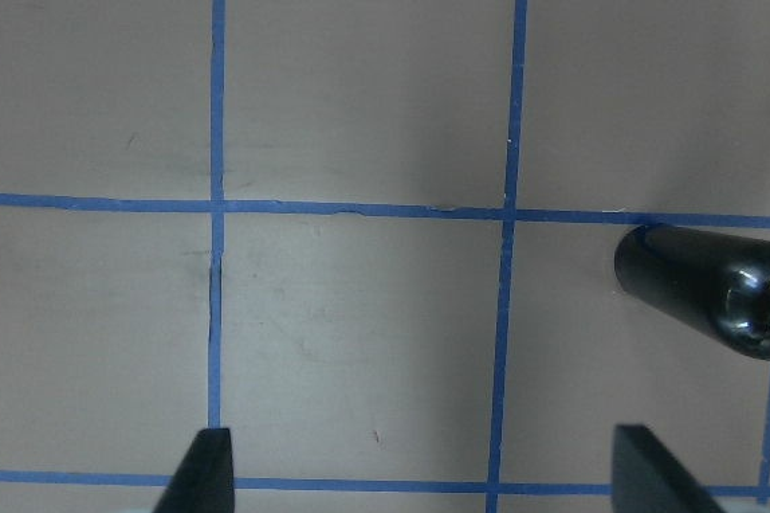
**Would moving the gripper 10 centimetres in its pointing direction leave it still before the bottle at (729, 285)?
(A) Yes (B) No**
(A)

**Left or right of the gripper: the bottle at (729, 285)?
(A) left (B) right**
(B)

